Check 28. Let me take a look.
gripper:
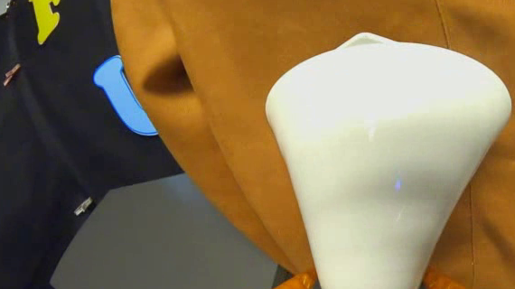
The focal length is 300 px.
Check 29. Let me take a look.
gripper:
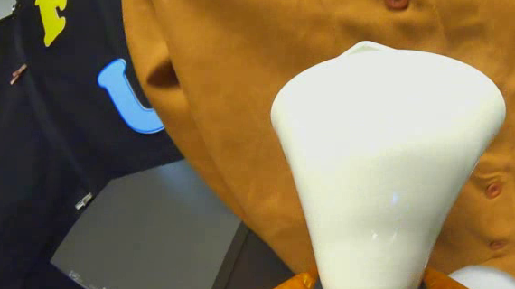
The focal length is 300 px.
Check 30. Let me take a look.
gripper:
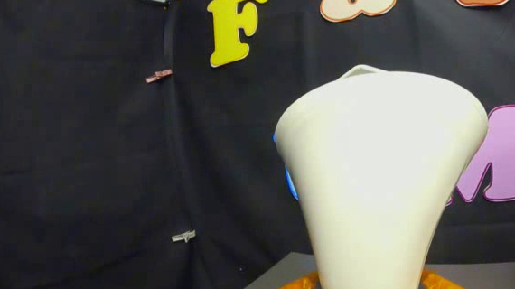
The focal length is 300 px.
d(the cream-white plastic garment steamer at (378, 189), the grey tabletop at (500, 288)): 38.8 cm
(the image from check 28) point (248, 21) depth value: 12.2 cm
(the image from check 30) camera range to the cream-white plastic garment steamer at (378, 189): 10.4 cm
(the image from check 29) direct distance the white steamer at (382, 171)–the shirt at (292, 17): 12.6 cm
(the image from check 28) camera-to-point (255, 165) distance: 15.6 cm
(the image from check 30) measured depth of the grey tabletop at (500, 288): 26.3 cm
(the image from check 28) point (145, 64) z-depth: 15.0 cm
